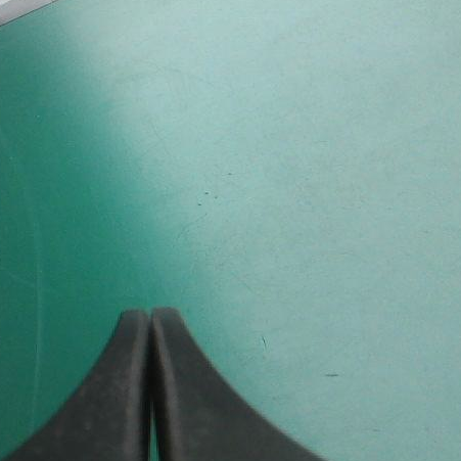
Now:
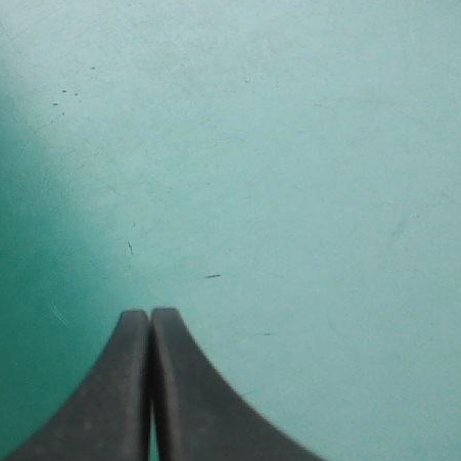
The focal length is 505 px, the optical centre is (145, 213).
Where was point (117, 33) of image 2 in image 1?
[249, 142]
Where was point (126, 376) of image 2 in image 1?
on the gripper
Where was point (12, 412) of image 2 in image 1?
out of view
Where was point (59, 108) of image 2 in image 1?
[203, 209]
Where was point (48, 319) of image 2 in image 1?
hidden
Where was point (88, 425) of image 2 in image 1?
on the gripper
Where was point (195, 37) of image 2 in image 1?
[318, 153]
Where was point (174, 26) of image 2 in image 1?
[299, 140]
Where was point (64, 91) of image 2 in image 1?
[207, 193]
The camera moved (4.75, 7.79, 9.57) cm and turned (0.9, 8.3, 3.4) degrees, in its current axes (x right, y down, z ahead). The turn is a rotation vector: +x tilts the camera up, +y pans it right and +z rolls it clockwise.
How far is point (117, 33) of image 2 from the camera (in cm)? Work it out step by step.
Same point in image 1: (249, 142)
Lens distortion: small
With the camera's turn undone = (249, 142) rotated by (-0.9, -8.3, -3.4) degrees = (170, 148)
Disparity in y = 148 - 33 = 115 px
Pixels from centre = 148 - 213 = -65 px
Depth = (focal length × move down - pixels from centre × move ahead) / disparity = (505 × 7.79 - (-65) × 9.57) / 115 = (3933.95 - (-622.05)) / 115 = 4556 / 115 = 39.6 cm
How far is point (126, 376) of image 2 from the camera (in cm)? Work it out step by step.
Same point in image 1: it moves with the camera, so can't triangulate
Estimated depth ≈ 8.6 cm
